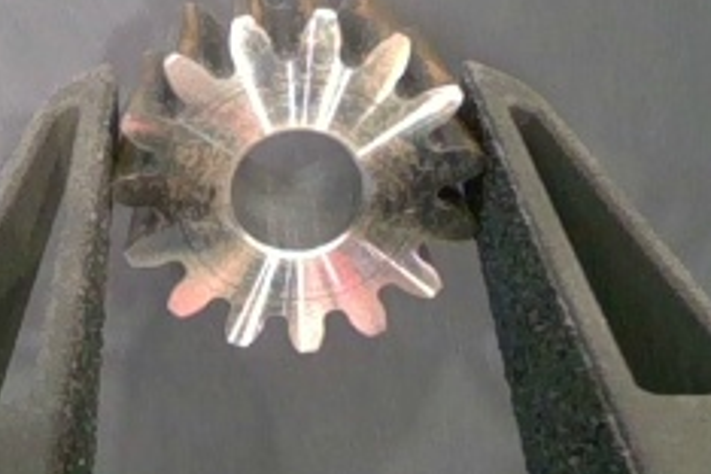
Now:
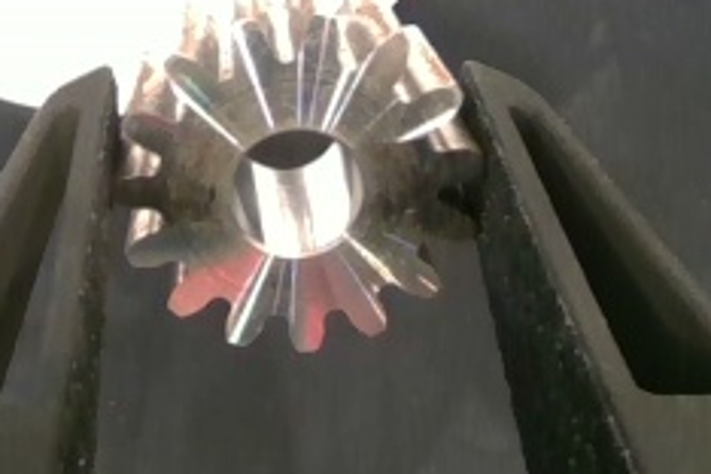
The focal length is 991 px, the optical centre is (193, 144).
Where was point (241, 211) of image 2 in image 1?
moved
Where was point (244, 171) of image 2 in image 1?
moved
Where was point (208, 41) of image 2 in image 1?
moved
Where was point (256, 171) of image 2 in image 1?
moved
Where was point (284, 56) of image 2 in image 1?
moved
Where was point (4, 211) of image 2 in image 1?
on the gripper
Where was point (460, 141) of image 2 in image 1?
on the gripper
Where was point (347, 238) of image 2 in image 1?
moved
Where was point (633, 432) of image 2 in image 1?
on the gripper
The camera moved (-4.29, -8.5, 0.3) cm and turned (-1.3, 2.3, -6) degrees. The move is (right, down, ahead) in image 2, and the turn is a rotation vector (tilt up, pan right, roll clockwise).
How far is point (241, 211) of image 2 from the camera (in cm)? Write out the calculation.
Match in image 1: it moved, so can't triangulate
Depth by eye ~ 11.5 cm
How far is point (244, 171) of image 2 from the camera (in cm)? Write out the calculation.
Match in image 1: it moved, so can't triangulate
Depth by eye ~ 11.6 cm
